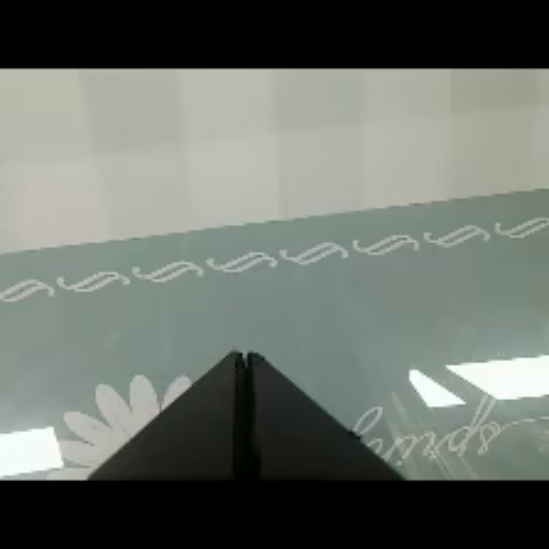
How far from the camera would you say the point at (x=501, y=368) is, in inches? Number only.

12.4

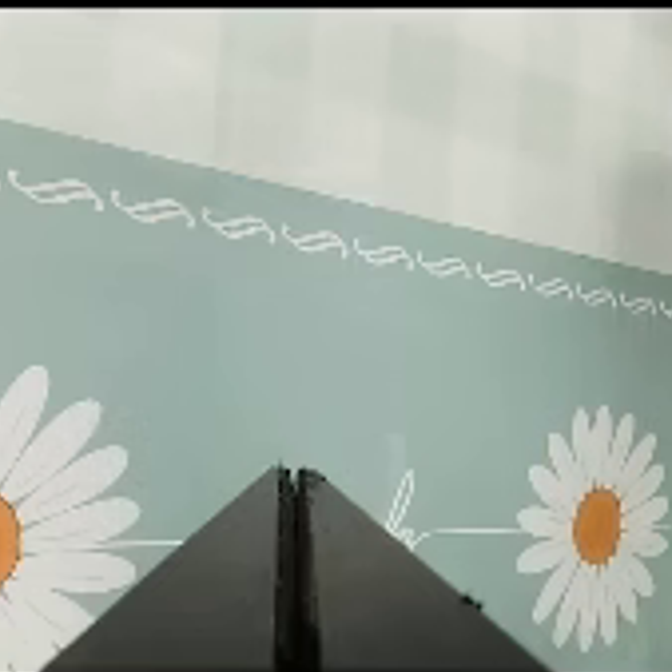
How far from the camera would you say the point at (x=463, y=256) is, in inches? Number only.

16.1

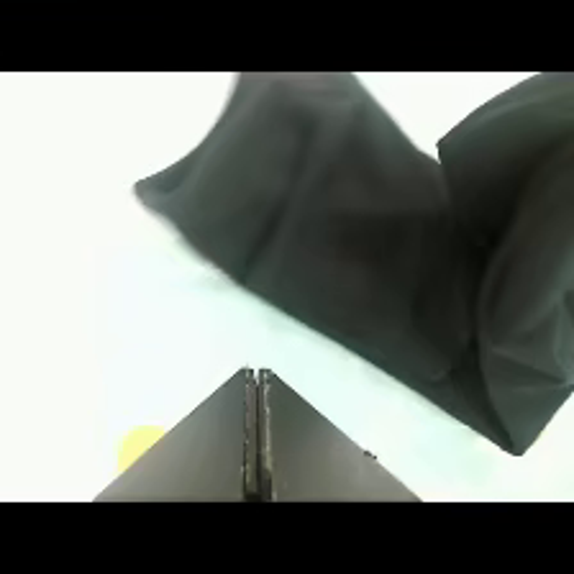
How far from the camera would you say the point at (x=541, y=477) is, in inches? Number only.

19.1

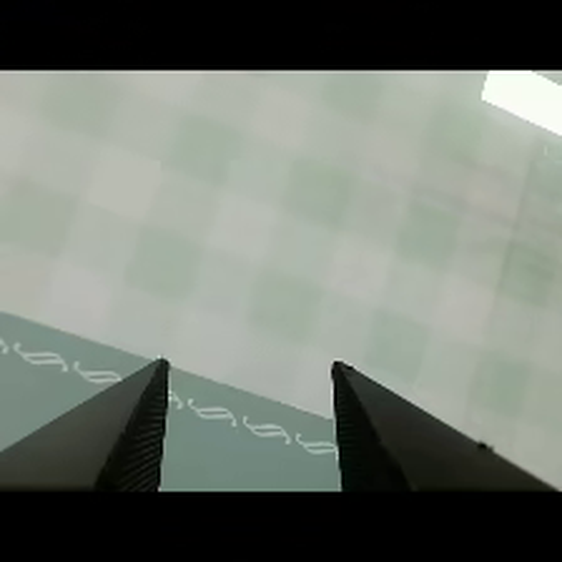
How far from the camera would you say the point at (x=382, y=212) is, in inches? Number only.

15.8

